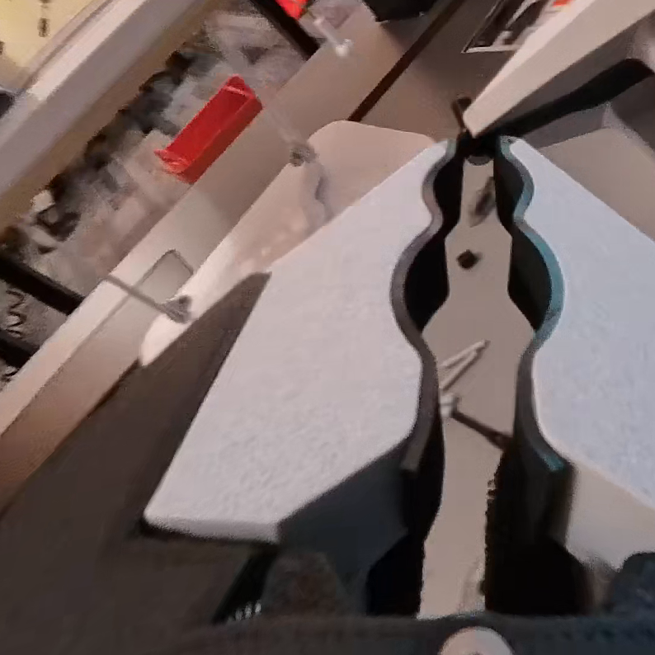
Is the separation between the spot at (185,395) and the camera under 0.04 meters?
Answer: no
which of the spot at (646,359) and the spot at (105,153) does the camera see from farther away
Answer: the spot at (105,153)
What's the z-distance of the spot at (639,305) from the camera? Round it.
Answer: 0.08 meters
